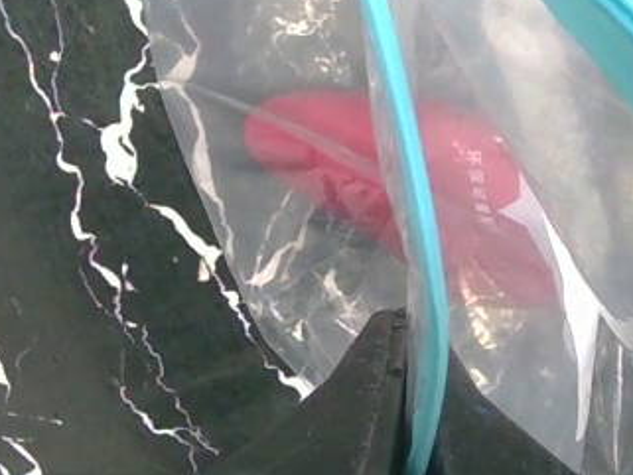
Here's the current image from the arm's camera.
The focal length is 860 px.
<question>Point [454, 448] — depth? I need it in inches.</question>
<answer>3.4 inches</answer>
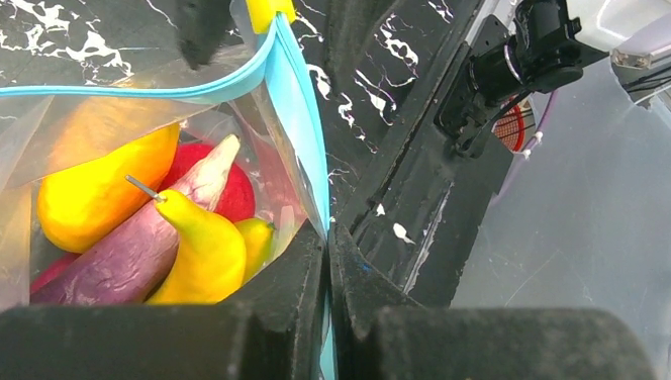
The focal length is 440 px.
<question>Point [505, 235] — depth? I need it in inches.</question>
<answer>19.6 inches</answer>
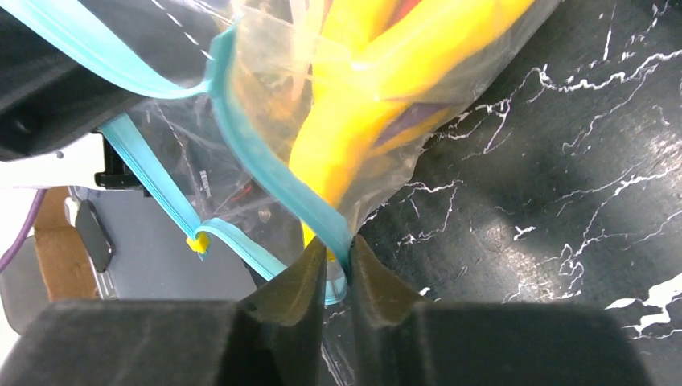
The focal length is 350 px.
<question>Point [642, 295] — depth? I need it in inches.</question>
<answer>8.1 inches</answer>
